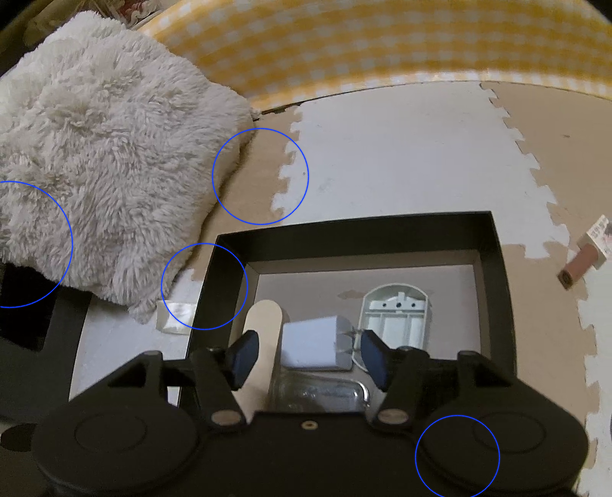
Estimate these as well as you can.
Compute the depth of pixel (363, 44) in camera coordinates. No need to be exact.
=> It's about 296 mm away.
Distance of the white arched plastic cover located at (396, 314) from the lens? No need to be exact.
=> It's roughly 191 mm from the lens.
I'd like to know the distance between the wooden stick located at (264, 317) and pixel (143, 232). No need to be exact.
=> I get 153 mm.
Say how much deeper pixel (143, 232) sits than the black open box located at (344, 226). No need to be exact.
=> My estimate is 66 mm.
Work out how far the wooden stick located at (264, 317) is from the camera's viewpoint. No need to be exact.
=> It's roughly 226 mm from the lens.
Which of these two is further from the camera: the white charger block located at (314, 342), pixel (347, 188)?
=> Pixel (347, 188) lies farther out.
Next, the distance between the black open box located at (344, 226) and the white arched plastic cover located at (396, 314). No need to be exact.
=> Somewhere around 71 mm.
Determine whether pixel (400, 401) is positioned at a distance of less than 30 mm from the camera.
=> nope
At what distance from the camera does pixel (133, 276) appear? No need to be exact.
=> Its depth is about 257 mm.
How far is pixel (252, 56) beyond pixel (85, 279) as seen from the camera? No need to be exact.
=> My estimate is 98 mm.
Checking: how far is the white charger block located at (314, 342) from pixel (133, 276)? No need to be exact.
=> Approximately 204 mm.
